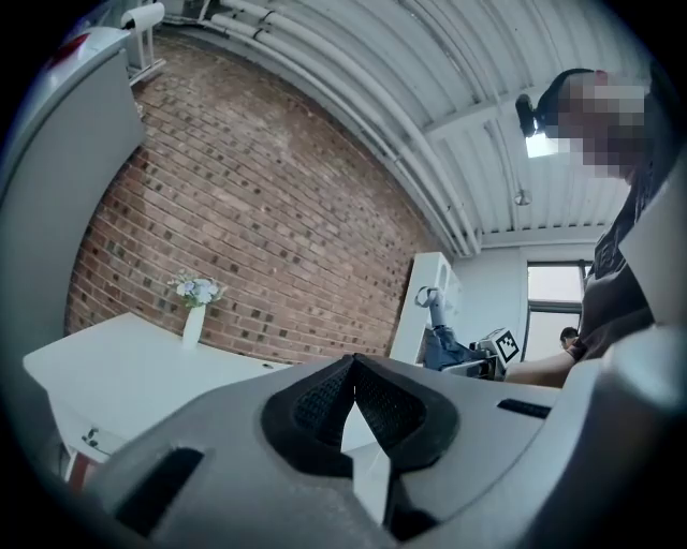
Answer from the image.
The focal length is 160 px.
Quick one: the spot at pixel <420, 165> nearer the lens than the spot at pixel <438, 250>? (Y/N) Y.
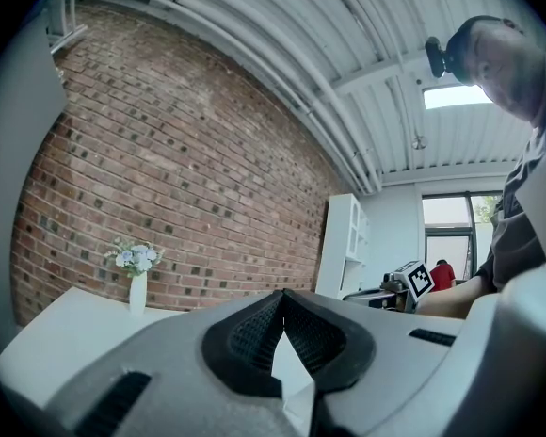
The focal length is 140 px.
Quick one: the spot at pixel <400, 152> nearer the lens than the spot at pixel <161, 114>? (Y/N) N.
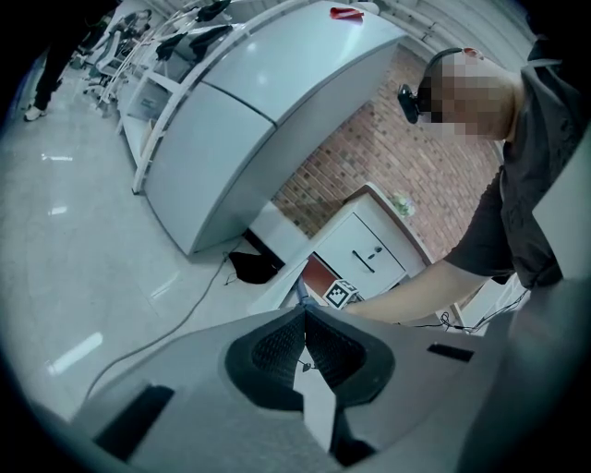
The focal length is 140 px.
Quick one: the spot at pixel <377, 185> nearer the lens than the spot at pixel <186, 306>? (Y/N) N.
